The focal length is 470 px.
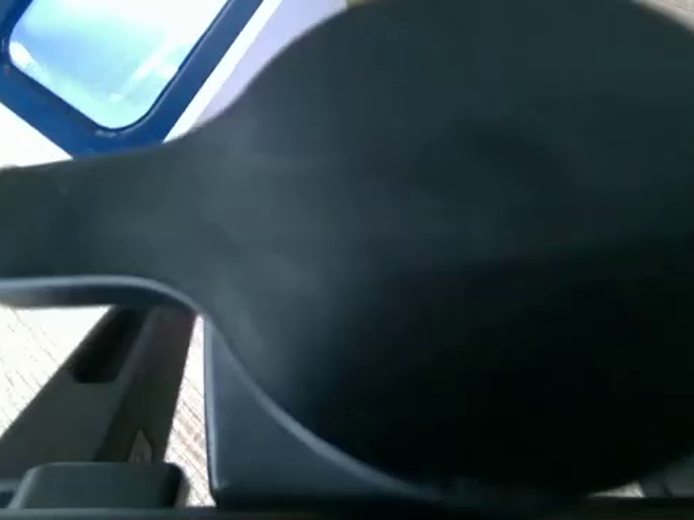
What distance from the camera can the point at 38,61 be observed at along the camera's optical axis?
0.141 meters

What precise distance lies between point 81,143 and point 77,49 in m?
0.035

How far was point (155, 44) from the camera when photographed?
137mm

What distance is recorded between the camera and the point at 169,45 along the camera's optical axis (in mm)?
137

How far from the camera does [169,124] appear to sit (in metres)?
0.132

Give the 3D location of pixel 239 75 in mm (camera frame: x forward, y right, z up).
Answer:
(139, -32, 55)

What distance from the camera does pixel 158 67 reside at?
0.443 ft

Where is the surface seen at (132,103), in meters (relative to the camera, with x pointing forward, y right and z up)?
(0.132, -0.061, 0.045)

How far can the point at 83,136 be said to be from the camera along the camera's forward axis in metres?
0.130

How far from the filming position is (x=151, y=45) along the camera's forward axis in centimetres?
13.7

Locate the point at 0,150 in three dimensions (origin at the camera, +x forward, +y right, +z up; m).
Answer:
(0.211, -0.159, 0.050)

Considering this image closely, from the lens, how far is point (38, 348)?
0.576 ft

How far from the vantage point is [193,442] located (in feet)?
0.520

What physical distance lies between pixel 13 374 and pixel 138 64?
0.125 meters
